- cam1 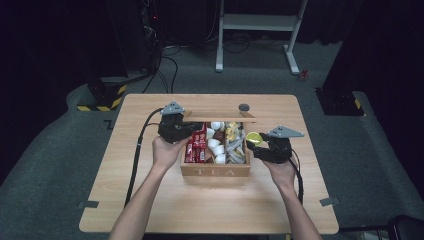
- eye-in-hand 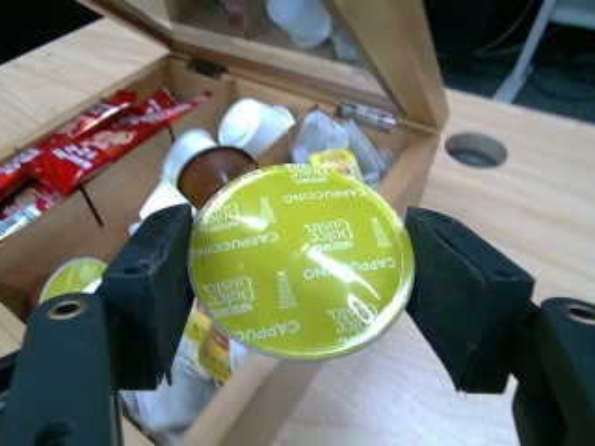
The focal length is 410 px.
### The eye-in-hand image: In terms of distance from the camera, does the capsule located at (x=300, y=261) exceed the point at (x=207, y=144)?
No.

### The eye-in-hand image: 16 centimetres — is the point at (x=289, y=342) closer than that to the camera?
Yes.

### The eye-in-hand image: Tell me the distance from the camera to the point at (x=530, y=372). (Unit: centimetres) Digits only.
6.9

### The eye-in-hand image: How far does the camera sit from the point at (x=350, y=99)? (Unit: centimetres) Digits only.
26.1

